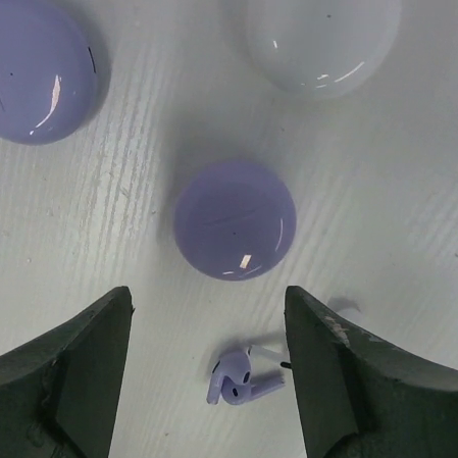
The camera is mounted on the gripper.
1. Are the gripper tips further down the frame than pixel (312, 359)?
No.
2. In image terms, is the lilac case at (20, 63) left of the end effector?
Yes
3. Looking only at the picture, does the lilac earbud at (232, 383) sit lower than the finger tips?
Yes.
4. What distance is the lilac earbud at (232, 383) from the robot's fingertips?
The gap is 6.9 centimeters.
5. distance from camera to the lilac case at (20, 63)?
The lilac case at (20, 63) sits about 13.0 centimeters away.
